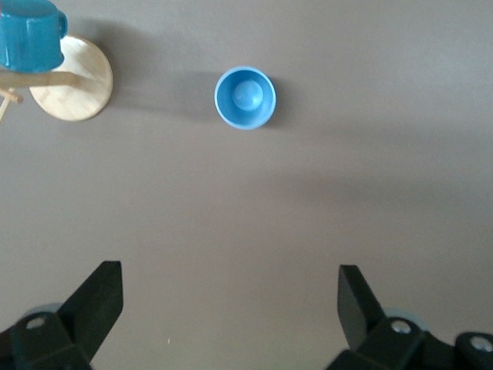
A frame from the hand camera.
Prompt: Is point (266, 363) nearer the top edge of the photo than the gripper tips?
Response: no

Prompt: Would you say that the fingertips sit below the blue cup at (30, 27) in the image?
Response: yes

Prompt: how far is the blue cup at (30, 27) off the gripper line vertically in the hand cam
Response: up: 17.3 centimetres

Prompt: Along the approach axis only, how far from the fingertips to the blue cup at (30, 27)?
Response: 25.9 centimetres

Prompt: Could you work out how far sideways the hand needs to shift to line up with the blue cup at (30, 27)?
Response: left: 24.0 centimetres

